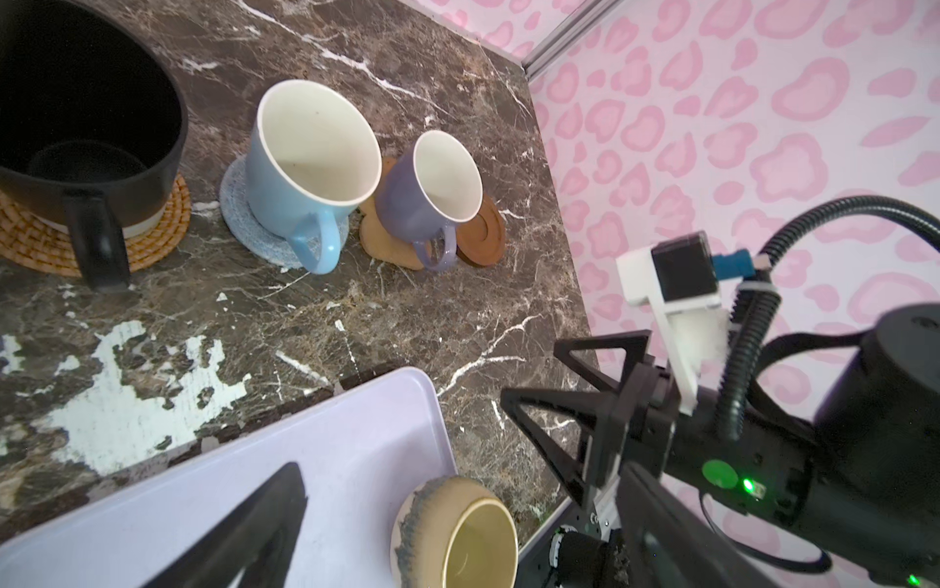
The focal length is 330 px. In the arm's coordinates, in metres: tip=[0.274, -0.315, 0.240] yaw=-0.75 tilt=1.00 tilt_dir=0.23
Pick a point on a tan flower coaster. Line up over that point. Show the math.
Tan flower coaster: at (380, 245)
Spot straight below the gripper: (265, 438)
Error right in the picture ≈ 0.084 m
Error up in the picture ≈ 0.177 m
Picture right, in the arm's axes = (cos(yaw), sin(yaw)) = (cos(-0.75), sin(-0.75)) = (0.732, -0.682)
Picture up, in the arm's axes = (-sin(yaw), cos(yaw)) = (0.682, 0.732)
Move = error right × picture right + error up × picture up = 0.084 × (0.732, -0.682) + 0.177 × (0.682, 0.732) = (0.182, 0.072) m
New position = tip + move = (0.274, -0.315) + (0.182, 0.072) = (0.456, -0.243) m
Length of the move = √(0.182² + 0.072²) = 0.196 m
Lined up before the move (within 0.02 m)? 0.196 ≥ 0.02, so no
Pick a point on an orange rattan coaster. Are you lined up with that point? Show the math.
Orange rattan coaster: at (153, 238)
Spot straight below the gripper: (265, 438)
Error right in the picture ≈ -0.091 m
Error up in the picture ≈ 0.130 m
Picture right, in the arm's axes = (cos(yaw), sin(yaw)) = (cos(-0.75), sin(-0.75)) = (0.732, -0.682)
Picture up, in the arm's axes = (-sin(yaw), cos(yaw)) = (0.682, 0.732)
Move = error right × picture right + error up × picture up = -0.091 × (0.732, -0.682) + 0.130 × (0.682, 0.732) = (0.022, 0.157) m
New position = tip + move = (0.274, -0.315) + (0.022, 0.157) = (0.296, -0.158) m
Length of the move = √(0.022² + 0.157²) = 0.159 m
Lined up (within 0.02 m)? 0.159 ≥ 0.02, so no
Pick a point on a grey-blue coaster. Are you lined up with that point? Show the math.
Grey-blue coaster: at (245, 224)
Spot straight below the gripper: (265, 438)
Error right in the picture ≈ -0.039 m
Error up in the picture ≈ 0.158 m
Picture right, in the arm's axes = (cos(yaw), sin(yaw)) = (cos(-0.75), sin(-0.75)) = (0.732, -0.682)
Picture up, in the arm's axes = (-sin(yaw), cos(yaw)) = (0.682, 0.732)
Move = error right × picture right + error up × picture up = -0.039 × (0.732, -0.682) + 0.158 × (0.682, 0.732) = (0.079, 0.142) m
New position = tip + move = (0.274, -0.315) + (0.079, 0.142) = (0.353, -0.173) m
Length of the move = √(0.079² + 0.142²) = 0.162 m
Lined up (within 0.02 m)? 0.162 ≥ 0.02, so no
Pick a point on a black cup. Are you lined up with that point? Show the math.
Black cup: at (85, 128)
Spot straight below the gripper: (265, 438)
Error right in the picture ≈ -0.135 m
Error up in the picture ≈ 0.182 m
Picture right, in the arm's axes = (cos(yaw), sin(yaw)) = (cos(-0.75), sin(-0.75)) = (0.732, -0.682)
Picture up, in the arm's axes = (-sin(yaw), cos(yaw)) = (0.682, 0.732)
Move = error right × picture right + error up × picture up = -0.135 × (0.732, -0.682) + 0.182 × (0.682, 0.732) = (0.025, 0.225) m
New position = tip + move = (0.274, -0.315) + (0.025, 0.225) = (0.299, -0.090) m
Length of the move = √(0.025² + 0.225²) = 0.226 m
Lined up (within 0.02 m)? 0.226 ≥ 0.02, so no
